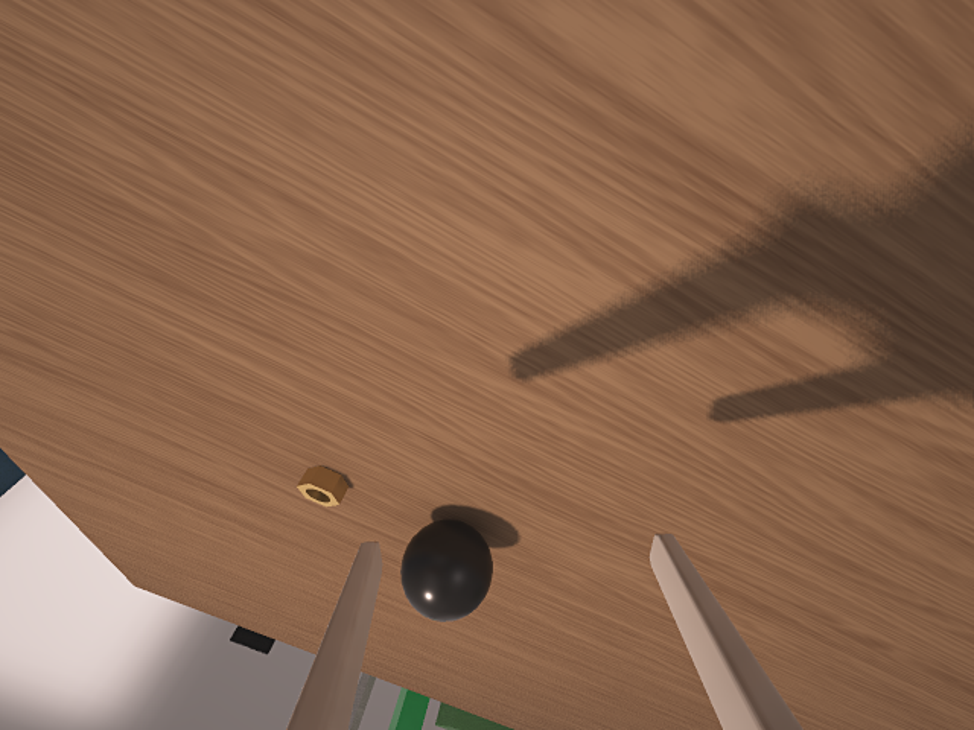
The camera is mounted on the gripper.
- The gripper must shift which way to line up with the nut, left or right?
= left
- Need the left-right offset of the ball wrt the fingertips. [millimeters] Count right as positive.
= -22
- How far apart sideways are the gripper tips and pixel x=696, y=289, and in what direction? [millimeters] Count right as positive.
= 40
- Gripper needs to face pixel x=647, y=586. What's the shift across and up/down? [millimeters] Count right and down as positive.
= [75, 111]
